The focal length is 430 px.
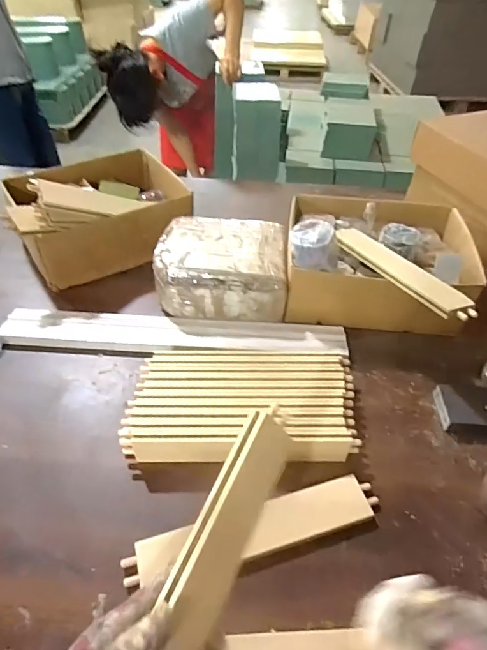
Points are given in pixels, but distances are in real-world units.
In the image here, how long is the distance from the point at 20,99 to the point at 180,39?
3.356 feet

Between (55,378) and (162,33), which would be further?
(162,33)

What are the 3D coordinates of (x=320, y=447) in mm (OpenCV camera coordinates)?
(103, 164, 570)

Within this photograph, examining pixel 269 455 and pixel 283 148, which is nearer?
pixel 269 455

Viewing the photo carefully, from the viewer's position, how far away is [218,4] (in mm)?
1374

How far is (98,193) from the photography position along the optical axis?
33.80 inches

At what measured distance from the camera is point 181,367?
25.13 inches

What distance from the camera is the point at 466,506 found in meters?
0.550

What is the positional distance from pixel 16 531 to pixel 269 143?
3.957ft

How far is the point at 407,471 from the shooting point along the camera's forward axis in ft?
1.908

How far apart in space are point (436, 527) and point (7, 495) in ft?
1.796

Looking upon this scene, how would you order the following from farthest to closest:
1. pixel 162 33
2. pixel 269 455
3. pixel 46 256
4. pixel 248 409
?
pixel 162 33 → pixel 46 256 → pixel 248 409 → pixel 269 455

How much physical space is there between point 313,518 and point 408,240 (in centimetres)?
48.3

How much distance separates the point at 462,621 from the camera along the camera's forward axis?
0.233 metres

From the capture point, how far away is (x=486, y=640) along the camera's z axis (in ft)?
0.743

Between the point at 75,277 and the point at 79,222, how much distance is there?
111 mm

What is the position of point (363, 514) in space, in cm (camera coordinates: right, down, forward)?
(14.8, 23.5, 52.9)

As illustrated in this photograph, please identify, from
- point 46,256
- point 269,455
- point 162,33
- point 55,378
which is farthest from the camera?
point 162,33

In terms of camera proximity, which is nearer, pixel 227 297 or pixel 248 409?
pixel 248 409

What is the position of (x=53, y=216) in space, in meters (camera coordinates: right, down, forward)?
(-0.319, -0.183, 0.717)

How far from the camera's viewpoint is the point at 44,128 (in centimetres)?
221.0

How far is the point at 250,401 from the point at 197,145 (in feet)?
4.971

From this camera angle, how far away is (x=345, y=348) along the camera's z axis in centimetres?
70.2
